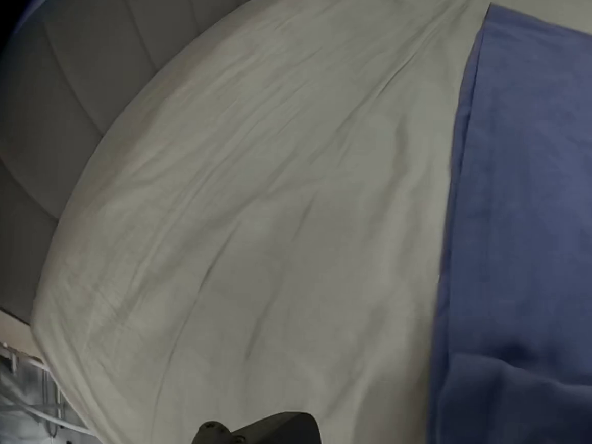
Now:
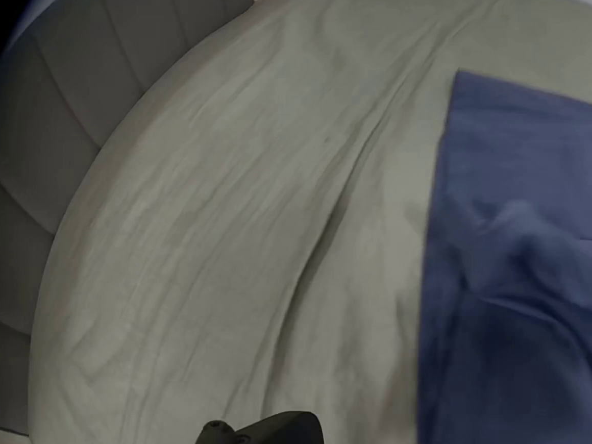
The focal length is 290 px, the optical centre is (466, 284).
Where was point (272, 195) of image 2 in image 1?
[368, 48]
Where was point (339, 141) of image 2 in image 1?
[413, 31]
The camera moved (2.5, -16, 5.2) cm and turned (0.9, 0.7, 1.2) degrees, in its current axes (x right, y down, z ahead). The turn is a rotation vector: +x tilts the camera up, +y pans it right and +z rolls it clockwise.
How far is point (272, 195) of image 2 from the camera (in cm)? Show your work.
In image 1: (368, 48)
Lens distortion: too large to triangulate
Estimated depth ~ 15.5 cm
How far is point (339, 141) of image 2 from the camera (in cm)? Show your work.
In image 1: (413, 31)
Lens distortion: too large to triangulate
Estimated depth ~ 17.6 cm
